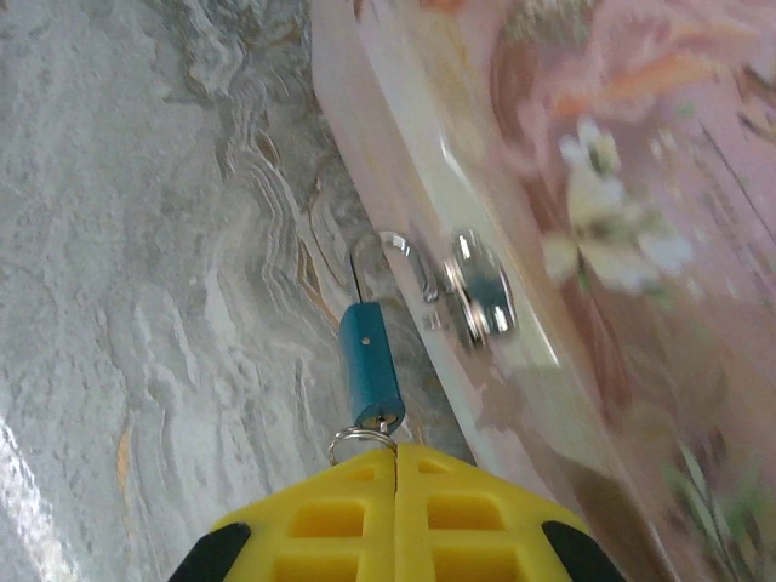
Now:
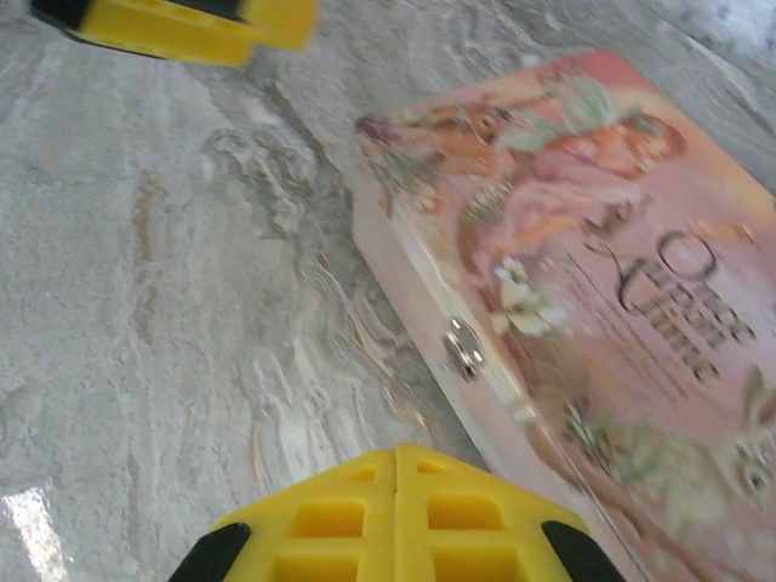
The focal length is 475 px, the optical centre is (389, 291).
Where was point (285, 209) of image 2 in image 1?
[211, 54]
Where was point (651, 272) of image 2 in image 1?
out of view
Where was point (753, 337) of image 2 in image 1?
out of view
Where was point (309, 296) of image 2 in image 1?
[239, 204]
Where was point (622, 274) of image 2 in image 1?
out of view
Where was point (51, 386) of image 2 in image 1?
out of view
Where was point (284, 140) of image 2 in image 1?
out of view
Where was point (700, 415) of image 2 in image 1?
out of view
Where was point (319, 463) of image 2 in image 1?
[232, 484]
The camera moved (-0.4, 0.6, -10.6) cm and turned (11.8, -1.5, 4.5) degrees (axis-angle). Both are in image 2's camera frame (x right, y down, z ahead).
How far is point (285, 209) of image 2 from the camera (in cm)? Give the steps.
Same point in image 1: (211, 54)
Lens distortion: small
Corrected for the turn = (211, 54) rotated by (-11.8, 1.5, -4.5) degrees = (224, 180)
Parallax in x = 224 − 285 = -61 px
Pixels from centre = 224 − 389 = -165 px
Depth = (focal length × move right − pixels from centre × move ahead) ÷ parallax = (475 × (-0.4) − (-165) × (-10.6)) ÷ (-61) = (-190 − 1749) ÷ (-61) = -1939 ÷ (-61) = 31.8 cm
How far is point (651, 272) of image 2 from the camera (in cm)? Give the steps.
Same point in image 1: out of view, so can't triangulate
Depth ≈ 20.7 cm
